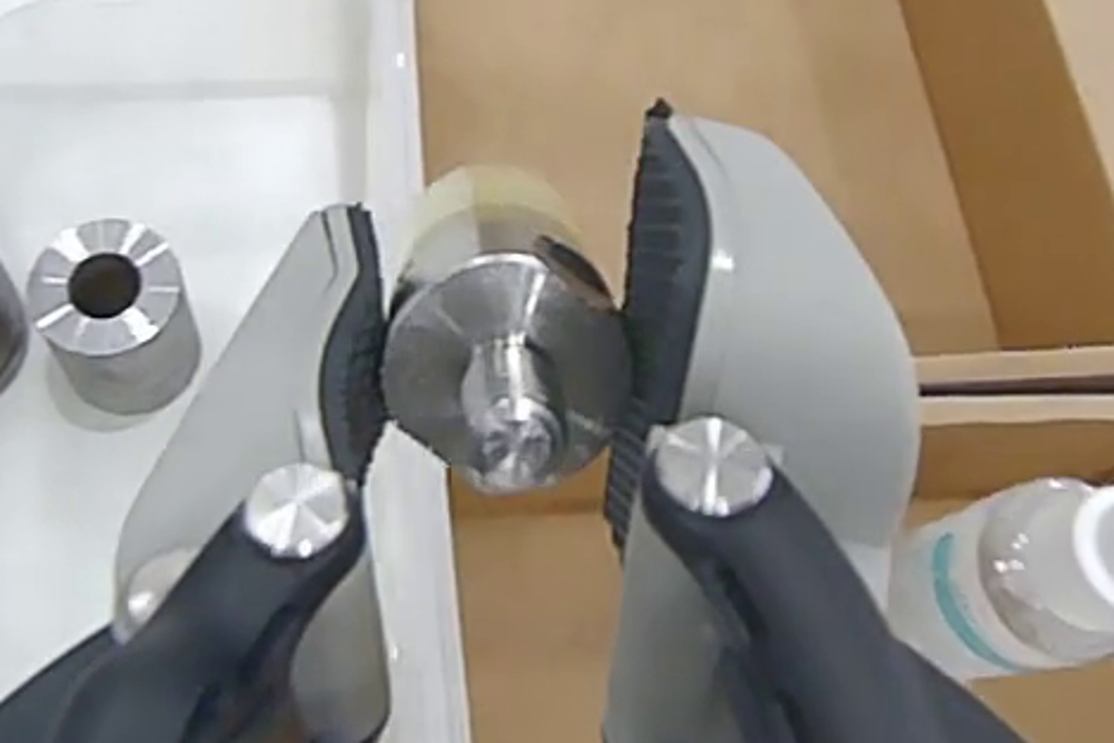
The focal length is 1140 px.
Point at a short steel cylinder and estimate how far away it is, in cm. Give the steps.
Pixel: (488, 411)
Opposite edges: (390, 320), (628, 354)
Apparent size = √((628 − 390)² + (354 − 320)²) = 240 px
True size ≈ 2.3 cm
Distance from the camera = focal length × true size / apparent size = 1140 × 2.3 / 240 = 10.9 cm
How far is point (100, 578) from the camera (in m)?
0.308
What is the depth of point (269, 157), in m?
0.371
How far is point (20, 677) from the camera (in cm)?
29.4
